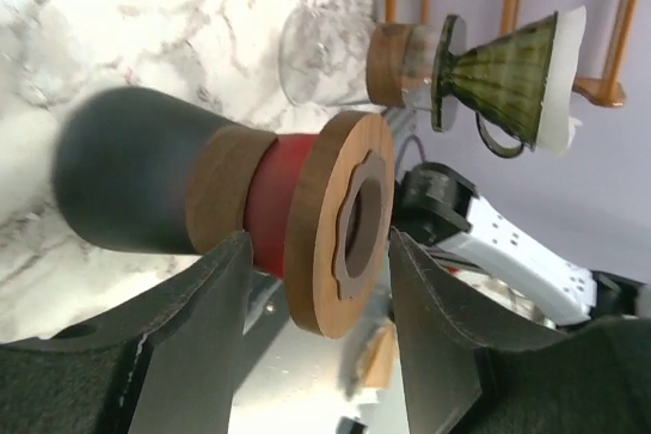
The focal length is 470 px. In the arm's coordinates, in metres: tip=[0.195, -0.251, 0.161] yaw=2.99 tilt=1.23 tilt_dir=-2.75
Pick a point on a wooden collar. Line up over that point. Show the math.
Wooden collar: pixel (392, 63)
Where the gripper would land: (8, 178)
Error right in the image ≈ 0.243 m
Error up in the image ≈ 0.027 m
Image right, in the arm's axes = (cos(yaw), sin(yaw)) = (cos(2.99), sin(2.99)) = (-0.989, 0.151)
Image up, in the arm's axes = (-sin(yaw), cos(yaw)) = (-0.151, -0.989)
Move = error right × image right + error up × image up = 0.243 × (-0.989, 0.151) + 0.027 × (-0.151, -0.989) = (-0.244, 0.010) m
Target = tip + move = (0.195, -0.251) + (-0.244, 0.010) = (-0.049, -0.241) m
Distance to move = √((-0.244)² + 0.010²) = 0.244 m
Lined up already (within 0.02 m)? 0.244 ≥ 0.02, so no
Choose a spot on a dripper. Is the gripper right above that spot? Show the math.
Dripper: pixel (499, 81)
Where the gripper would land: (8, 178)
Error right in the image ≈ 0.244 m
Error up in the image ≈ 0.017 m
Image right, in the arm's axes = (cos(yaw), sin(yaw)) = (cos(2.99), sin(2.99)) = (-0.989, 0.151)
Image up, in the arm's axes = (-sin(yaw), cos(yaw)) = (-0.151, -0.989)
Move = error right × image right + error up × image up = 0.244 × (-0.989, 0.151) + 0.017 × (-0.151, -0.989) = (-0.244, 0.020) m
Target = tip + move = (0.195, -0.251) + (-0.244, 0.020) = (-0.049, -0.231) m
Distance to move = √((-0.244)² + 0.020²) = 0.245 m
Lined up (within 0.02 m)? 0.245 ≥ 0.02, so no
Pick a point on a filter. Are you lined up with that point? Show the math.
Filter: pixel (564, 69)
Where the gripper would land: (8, 178)
Error right in the image ≈ 0.228 m
Error up in the image ≈ 0.030 m
Image right, in the arm's axes = (cos(yaw), sin(yaw)) = (cos(2.99), sin(2.99)) = (-0.989, 0.151)
Image up, in the arm's axes = (-sin(yaw), cos(yaw)) = (-0.151, -0.989)
Move = error right × image right + error up × image up = 0.228 × (-0.989, 0.151) + 0.030 × (-0.151, -0.989) = (-0.230, 0.005) m
Target = tip + move = (0.195, -0.251) + (-0.230, 0.005) = (-0.035, -0.246) m
Distance to move = √((-0.230)² + 0.005²) = 0.230 m
Lined up (within 0.02 m)? 0.230 ≥ 0.02, so no
